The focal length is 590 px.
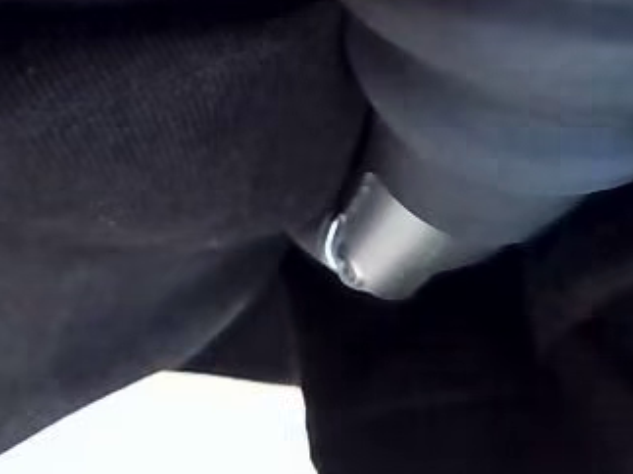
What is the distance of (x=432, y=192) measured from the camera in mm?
73

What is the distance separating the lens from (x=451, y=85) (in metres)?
0.069

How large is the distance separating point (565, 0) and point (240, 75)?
34mm

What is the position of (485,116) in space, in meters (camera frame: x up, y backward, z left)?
(0.014, -0.070, -0.019)

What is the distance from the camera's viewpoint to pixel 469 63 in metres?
0.066

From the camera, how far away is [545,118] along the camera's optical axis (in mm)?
70

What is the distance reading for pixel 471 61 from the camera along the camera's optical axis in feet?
0.216

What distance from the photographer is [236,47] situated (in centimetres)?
6.3

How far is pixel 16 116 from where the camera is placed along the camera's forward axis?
0.065m

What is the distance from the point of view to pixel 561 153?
0.238 ft

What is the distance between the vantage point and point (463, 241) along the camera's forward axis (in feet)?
0.260

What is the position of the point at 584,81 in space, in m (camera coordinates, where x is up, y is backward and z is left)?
(0.016, -0.065, -0.028)

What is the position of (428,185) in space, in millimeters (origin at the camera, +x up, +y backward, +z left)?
(6, -72, -13)
